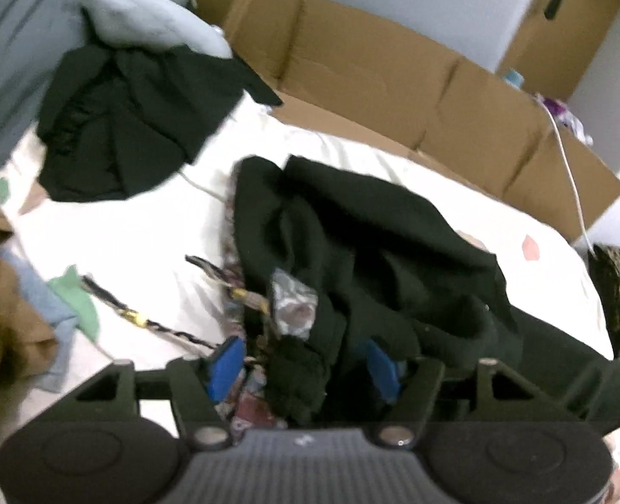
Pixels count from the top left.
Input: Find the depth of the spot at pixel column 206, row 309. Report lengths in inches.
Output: Maybe 9.8 in.
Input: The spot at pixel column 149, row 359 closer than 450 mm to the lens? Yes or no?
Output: Yes.
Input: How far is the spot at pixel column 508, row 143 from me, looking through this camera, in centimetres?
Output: The depth is 49.3 cm.
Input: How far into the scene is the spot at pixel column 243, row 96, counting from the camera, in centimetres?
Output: 37.5 cm or so.
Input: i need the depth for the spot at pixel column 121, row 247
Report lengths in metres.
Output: I'd estimate 0.248 m.
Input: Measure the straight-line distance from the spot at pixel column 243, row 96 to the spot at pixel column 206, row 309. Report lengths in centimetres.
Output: That's roughly 28.6 cm.
